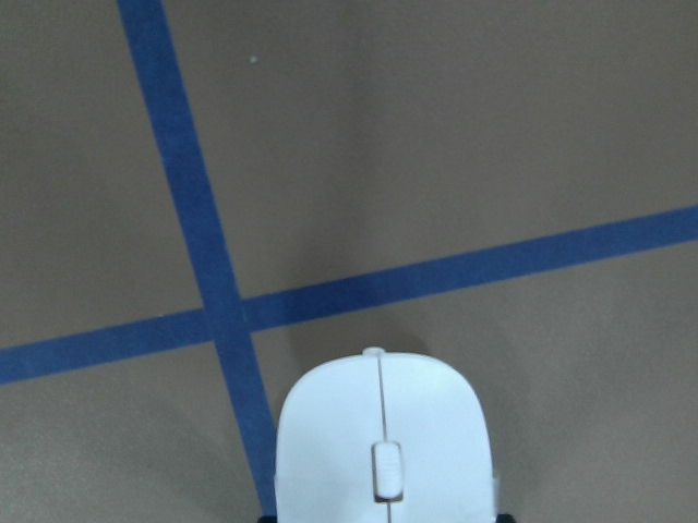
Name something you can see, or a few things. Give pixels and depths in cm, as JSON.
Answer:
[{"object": "white mouse", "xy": [378, 435], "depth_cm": 12.0}]

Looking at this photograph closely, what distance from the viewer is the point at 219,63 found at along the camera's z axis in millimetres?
123

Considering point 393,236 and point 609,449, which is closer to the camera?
point 393,236

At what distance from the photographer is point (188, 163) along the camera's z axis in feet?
0.422

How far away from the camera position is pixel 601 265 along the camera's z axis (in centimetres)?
14.4

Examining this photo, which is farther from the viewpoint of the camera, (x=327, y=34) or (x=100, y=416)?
(x=100, y=416)

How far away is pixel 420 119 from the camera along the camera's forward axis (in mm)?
130

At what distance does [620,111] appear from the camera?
13.4 cm

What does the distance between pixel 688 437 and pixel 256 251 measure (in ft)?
0.489

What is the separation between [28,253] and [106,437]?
0.184 ft

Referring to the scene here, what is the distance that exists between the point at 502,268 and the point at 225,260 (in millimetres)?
77

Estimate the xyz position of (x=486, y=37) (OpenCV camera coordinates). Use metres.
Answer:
(0.034, -0.056, 0.126)

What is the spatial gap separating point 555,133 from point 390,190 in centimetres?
4.6

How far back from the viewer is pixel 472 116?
131 mm

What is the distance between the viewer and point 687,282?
14.8cm

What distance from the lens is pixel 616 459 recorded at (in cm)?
16.2

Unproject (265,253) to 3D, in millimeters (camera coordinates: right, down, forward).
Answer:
(-22, -3, 136)
